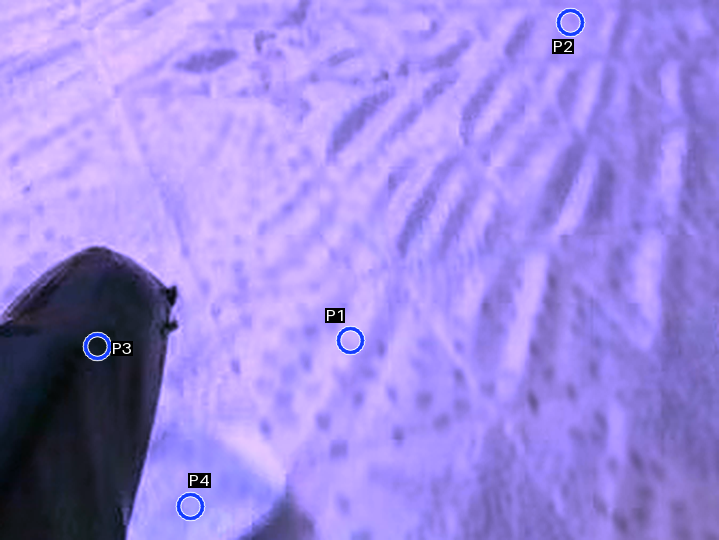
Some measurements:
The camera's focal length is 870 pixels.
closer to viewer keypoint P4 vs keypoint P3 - Keypoint P3
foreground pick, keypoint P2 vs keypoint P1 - Keypoint P1
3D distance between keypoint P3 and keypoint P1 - 0.338 m
